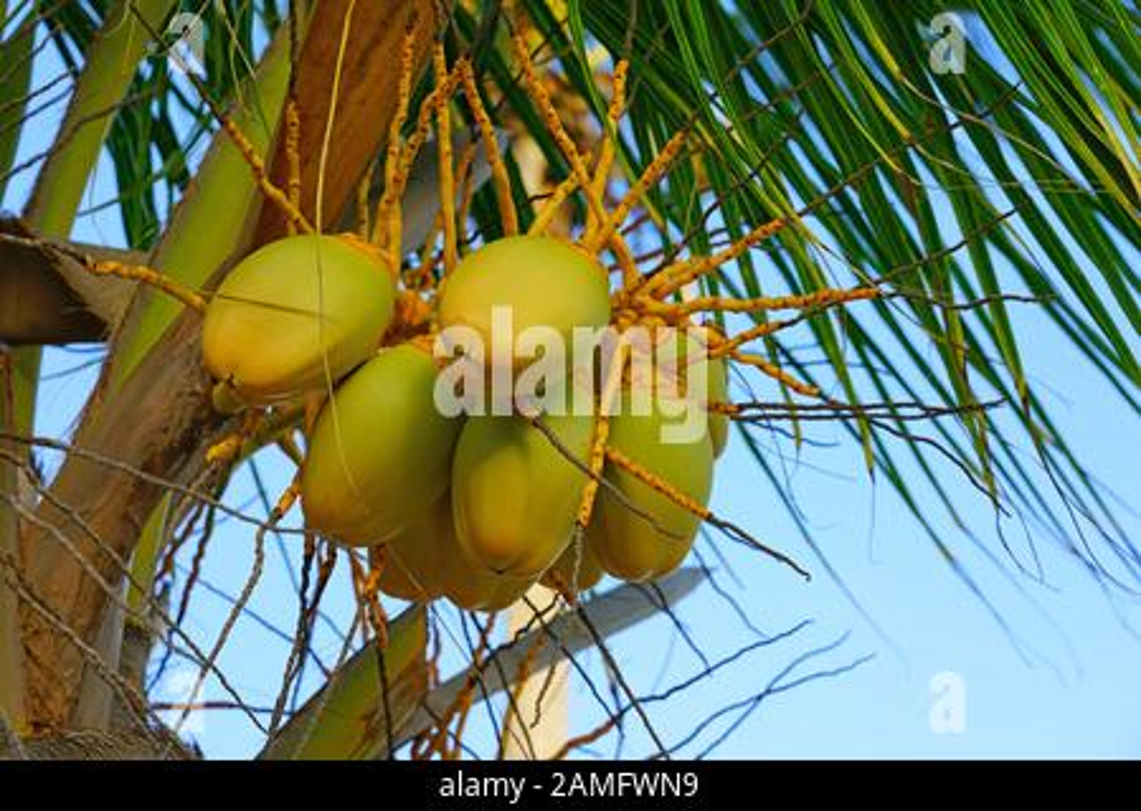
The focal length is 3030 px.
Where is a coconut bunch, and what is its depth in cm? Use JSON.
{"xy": [462, 457], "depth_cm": 321.2}
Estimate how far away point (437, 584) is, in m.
3.440
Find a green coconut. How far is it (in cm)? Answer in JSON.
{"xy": [295, 318], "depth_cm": 320.5}
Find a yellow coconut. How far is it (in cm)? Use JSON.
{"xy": [379, 449], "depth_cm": 321.5}
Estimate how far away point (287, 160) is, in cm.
366.7
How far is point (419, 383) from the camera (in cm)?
323.4
